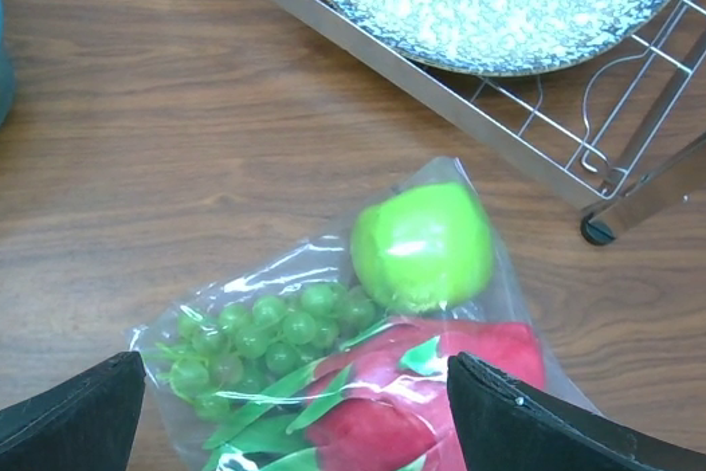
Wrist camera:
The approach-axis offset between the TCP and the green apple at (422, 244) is 11 cm.
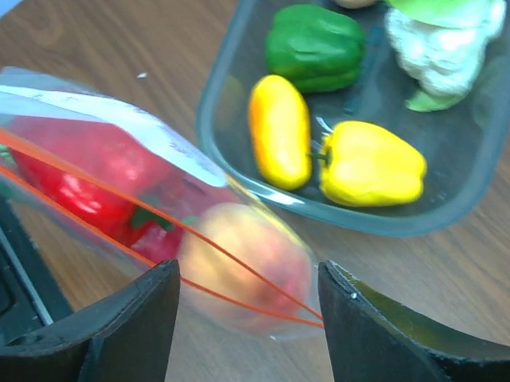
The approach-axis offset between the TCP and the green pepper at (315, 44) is 27 cm.
